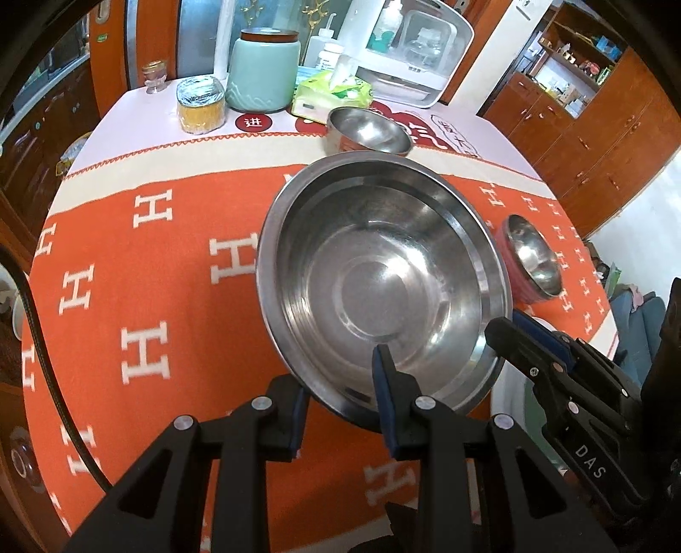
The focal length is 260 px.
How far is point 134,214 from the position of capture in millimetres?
202

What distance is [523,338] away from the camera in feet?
0.371

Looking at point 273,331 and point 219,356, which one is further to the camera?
point 219,356

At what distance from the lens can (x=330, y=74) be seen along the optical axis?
0.328 meters

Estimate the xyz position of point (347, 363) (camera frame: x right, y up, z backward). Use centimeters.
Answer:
(0.5, -4.2, -14.2)

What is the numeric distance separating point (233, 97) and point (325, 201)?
0.322m

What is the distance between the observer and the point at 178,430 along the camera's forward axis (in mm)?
61

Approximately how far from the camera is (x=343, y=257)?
0.158m

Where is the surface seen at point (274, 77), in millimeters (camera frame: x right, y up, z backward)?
(-92, 303, -276)

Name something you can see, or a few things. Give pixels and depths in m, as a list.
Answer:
- orange H-pattern tablecloth [141, 272]: 0.184 m

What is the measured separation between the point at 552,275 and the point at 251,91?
1.627ft

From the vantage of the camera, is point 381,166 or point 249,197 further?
point 249,197

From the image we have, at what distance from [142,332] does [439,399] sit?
0.710ft

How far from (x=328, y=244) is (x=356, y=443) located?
149 mm

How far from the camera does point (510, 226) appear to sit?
272 millimetres

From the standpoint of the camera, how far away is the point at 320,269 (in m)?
0.149

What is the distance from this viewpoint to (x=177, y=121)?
279 millimetres
